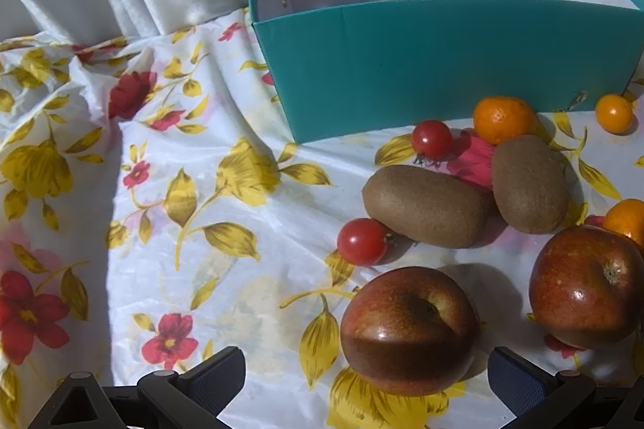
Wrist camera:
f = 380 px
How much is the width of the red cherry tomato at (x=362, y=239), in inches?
about 1.1 inches

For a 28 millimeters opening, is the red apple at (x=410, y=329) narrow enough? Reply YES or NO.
NO

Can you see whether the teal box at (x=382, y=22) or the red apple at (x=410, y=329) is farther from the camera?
the teal box

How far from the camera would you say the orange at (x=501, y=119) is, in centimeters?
about 22.8 centimeters

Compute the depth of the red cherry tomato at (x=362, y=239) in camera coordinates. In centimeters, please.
about 21.4 centimeters

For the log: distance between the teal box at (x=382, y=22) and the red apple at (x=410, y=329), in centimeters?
about 16.6 centimeters

